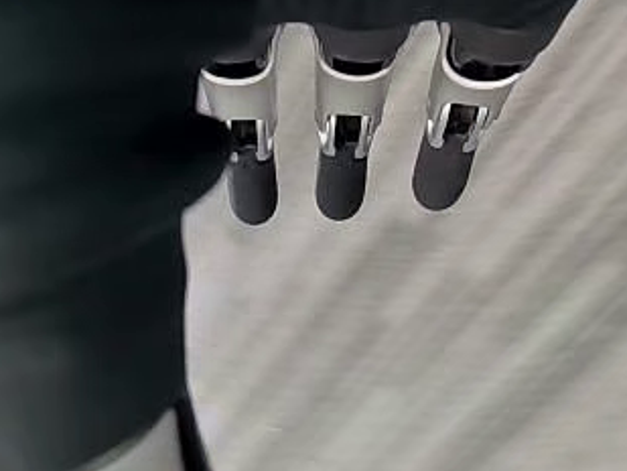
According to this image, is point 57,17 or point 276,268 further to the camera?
point 276,268

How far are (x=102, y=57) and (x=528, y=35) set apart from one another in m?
0.085

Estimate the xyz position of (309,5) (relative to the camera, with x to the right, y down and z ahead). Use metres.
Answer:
(-0.001, -0.030, 0.083)

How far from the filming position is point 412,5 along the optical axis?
0.086 metres

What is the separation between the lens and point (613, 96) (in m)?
0.604

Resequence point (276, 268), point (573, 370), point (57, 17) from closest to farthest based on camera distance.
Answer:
point (57, 17) < point (573, 370) < point (276, 268)

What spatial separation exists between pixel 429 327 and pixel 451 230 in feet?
0.365

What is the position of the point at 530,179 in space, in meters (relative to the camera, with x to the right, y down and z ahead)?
(0.220, -0.056, 0.638)

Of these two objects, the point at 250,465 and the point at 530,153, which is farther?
the point at 250,465

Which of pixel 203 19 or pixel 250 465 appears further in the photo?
pixel 250 465

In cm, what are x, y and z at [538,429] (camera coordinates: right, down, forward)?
(23.1, 20.0, 62.9)

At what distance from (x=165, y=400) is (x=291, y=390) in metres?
0.730

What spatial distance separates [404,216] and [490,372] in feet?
0.638

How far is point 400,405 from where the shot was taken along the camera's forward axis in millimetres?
702

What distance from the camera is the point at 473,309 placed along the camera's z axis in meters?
0.663

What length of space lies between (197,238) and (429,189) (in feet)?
2.333

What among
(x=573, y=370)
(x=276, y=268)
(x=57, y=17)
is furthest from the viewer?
(x=276, y=268)

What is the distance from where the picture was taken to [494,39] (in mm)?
116

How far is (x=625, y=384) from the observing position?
23.34 inches

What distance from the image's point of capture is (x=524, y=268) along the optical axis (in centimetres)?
63.8

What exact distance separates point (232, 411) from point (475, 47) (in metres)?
0.771

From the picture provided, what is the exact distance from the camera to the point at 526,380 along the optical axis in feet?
2.085

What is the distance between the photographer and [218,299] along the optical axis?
84.5 cm
